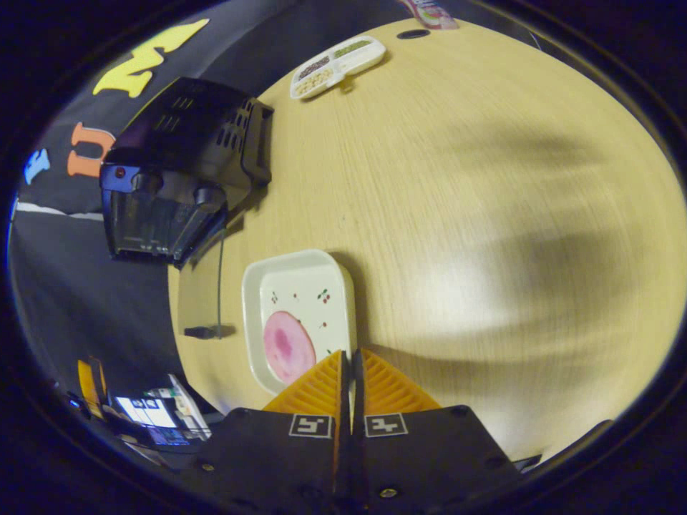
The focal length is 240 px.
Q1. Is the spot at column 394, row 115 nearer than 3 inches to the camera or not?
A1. No

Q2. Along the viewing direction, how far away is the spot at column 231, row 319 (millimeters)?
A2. Depth: 297 millimeters.

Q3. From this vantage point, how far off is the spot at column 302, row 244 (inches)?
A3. Maybe 8.3 inches.

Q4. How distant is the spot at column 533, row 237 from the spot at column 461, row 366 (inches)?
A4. My estimate is 3.8 inches.

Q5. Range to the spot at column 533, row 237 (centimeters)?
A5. That's 9.5 centimeters.

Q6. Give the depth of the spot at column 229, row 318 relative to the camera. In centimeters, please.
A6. Somewhere near 30.3 centimeters.

